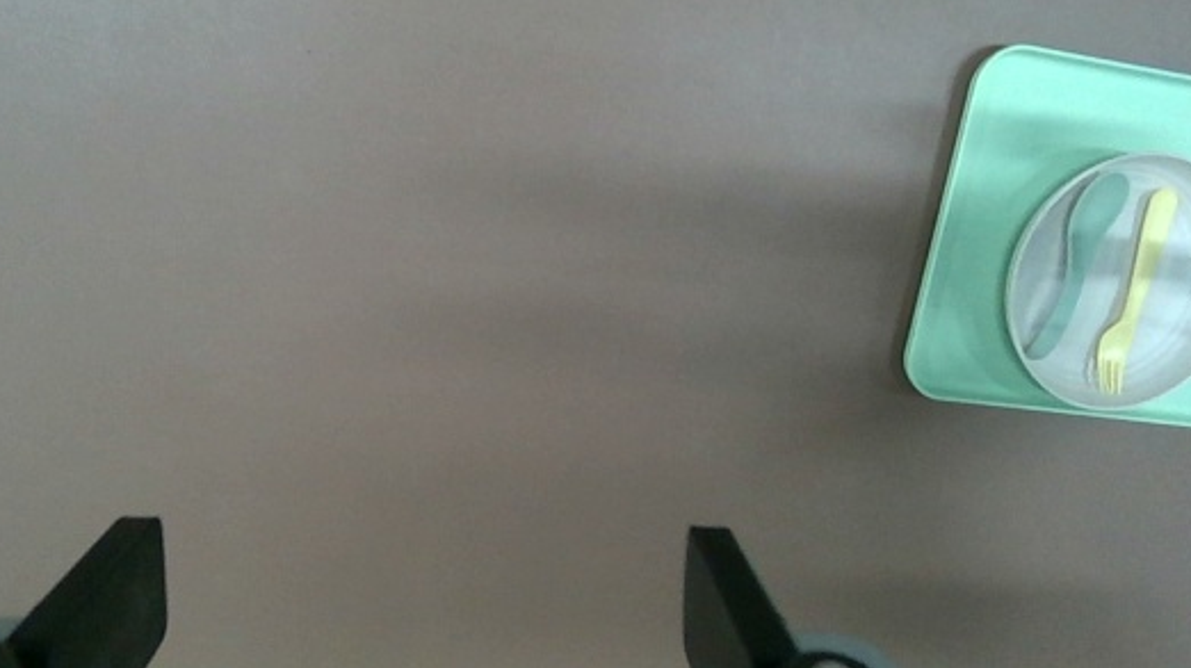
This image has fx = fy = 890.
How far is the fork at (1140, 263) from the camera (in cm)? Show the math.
Actual span ≈ 15.8 cm
Edge pixels: (1103, 390), (1163, 187)
Span in pixels = √((1163 - 1103)² + (390 - 187)²) = 212 px
Distance = focal length × actual span / span in pixels = 890 × 15.8 / 212 = 66.3 cm
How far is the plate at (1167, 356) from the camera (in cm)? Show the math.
Actual span ≈ 18.8 cm
Edge pixels: (1105, 163), (1105, 409)
Span in pixels = 409 - 163 = 246 px
Distance = focal length × actual span / span in pixels = 890 × 18.8 / 246 = 68.0 cm
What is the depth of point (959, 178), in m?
0.644
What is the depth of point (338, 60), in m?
0.572
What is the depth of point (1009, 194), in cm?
65.1
